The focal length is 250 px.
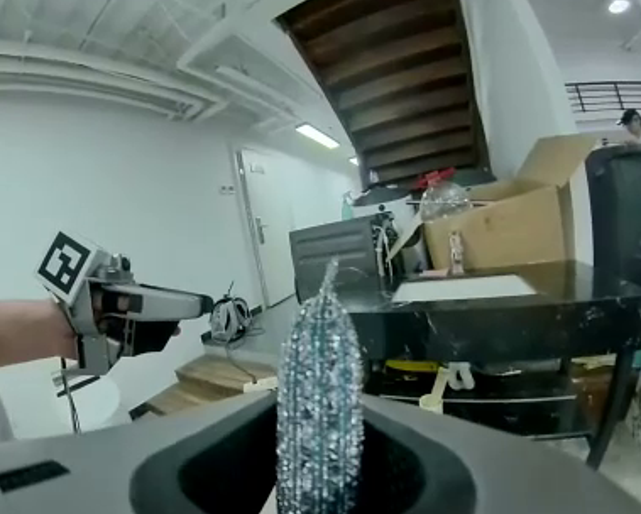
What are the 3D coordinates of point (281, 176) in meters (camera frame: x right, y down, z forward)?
(-0.563, -1.179, 3.640)

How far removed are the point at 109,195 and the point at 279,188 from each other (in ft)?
7.423

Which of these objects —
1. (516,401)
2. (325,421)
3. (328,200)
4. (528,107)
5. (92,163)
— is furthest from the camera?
(328,200)

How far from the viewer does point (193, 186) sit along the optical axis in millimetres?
2360

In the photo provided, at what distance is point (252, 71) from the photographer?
7.066ft

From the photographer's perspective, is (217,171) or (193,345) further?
(217,171)

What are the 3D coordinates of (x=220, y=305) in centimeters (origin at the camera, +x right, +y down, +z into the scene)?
(-90.9, 43.5, 220.7)

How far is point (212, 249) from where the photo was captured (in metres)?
2.483

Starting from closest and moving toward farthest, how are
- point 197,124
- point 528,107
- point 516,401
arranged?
point 516,401 < point 528,107 < point 197,124

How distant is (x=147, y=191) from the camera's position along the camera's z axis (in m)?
1.924

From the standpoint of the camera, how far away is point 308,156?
441.8 centimetres

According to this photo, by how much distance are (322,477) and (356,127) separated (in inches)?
108.06

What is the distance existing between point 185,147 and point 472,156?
300.6 centimetres

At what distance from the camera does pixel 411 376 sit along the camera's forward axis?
41.93 inches

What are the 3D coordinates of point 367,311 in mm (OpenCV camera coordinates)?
(136, 156, 712)

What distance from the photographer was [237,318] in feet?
7.459

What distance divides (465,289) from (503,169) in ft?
6.447

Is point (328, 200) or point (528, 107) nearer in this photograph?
point (528, 107)

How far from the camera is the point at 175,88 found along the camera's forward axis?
1759mm

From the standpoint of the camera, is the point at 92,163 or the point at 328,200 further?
the point at 328,200

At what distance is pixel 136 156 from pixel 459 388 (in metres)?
2.736

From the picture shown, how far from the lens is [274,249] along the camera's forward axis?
3316 mm

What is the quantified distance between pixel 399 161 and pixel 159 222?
8.429ft
